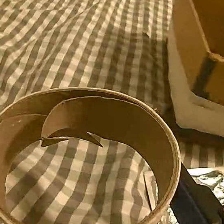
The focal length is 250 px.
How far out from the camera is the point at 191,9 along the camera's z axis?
0.741ft

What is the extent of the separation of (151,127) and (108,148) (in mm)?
118

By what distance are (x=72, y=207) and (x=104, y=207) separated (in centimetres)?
2.5

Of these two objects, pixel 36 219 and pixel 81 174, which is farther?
pixel 81 174

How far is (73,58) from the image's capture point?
11.42 inches

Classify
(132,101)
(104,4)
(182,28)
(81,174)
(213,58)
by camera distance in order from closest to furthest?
(132,101) → (213,58) → (81,174) → (182,28) → (104,4)

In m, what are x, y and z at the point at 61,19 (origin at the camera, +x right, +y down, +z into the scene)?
(-0.076, -0.142, 0.359)

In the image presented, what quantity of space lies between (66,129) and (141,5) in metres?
0.369

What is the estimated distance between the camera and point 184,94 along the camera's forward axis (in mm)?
224

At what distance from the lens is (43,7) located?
0.376m

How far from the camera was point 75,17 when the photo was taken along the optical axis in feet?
1.201

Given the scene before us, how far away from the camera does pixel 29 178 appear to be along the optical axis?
6.73 inches

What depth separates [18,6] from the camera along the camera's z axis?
1.174 feet

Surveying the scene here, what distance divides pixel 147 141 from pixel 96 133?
28 millimetres

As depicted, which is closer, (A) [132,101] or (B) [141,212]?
(A) [132,101]

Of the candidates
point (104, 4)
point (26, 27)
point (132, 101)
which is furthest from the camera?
point (104, 4)

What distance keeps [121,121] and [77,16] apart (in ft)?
0.971

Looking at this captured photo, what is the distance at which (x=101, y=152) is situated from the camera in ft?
0.742

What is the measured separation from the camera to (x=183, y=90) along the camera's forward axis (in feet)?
0.753

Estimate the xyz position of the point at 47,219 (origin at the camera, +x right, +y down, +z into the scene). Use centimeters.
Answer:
(-4.2, 7.5, 15.7)

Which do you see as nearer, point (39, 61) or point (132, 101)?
point (132, 101)

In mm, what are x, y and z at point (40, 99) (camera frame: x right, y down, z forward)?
(-34, -6, 118)

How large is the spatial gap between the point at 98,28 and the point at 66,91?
25.3 cm
